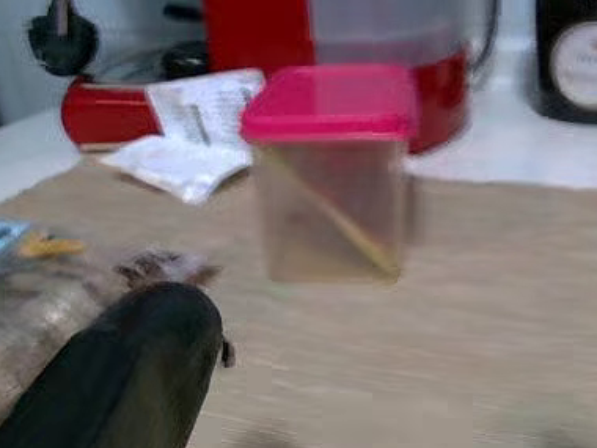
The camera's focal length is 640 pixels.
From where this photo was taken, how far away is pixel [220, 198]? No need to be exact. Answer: Pixel [220, 198] sits about 0.34 meters away.
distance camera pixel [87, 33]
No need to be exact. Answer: The camera is 0.47 meters from pixel [87, 33].
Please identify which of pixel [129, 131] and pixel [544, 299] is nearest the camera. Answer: pixel [544, 299]
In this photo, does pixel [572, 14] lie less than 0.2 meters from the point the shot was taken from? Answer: no
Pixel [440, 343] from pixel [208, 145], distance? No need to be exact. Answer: My estimate is 0.23 meters.
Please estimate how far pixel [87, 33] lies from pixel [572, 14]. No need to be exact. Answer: My estimate is 0.32 meters.
